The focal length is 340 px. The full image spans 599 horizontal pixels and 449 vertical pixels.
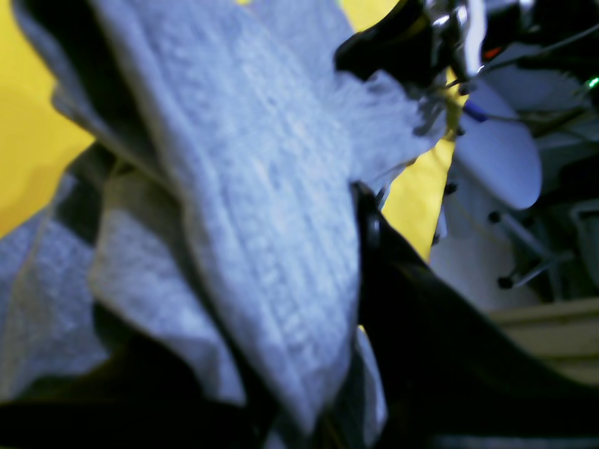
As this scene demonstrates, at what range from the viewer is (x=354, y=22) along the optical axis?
365 millimetres

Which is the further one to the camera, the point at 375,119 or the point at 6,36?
the point at 375,119

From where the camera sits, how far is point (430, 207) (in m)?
0.335

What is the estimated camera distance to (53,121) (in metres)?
0.178

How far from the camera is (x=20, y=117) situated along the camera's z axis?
171 mm

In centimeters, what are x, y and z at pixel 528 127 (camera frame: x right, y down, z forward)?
(88.2, -37.3, 125.5)

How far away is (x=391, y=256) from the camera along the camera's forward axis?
8.6cm

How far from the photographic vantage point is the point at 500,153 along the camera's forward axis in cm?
108.3

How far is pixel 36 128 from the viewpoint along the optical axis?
17.3 centimetres

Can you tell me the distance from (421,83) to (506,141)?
1035 millimetres

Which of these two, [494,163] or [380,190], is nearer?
[380,190]

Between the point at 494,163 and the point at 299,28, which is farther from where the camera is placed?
the point at 494,163

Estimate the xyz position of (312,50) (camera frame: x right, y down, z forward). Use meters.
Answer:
(0.012, -0.153, 0.298)

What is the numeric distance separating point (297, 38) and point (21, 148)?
220 millimetres

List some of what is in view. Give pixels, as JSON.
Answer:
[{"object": "cloth", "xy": [260, 206]}]

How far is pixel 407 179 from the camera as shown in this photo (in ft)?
1.080

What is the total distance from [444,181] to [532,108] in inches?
45.71

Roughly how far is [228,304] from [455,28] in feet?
0.978
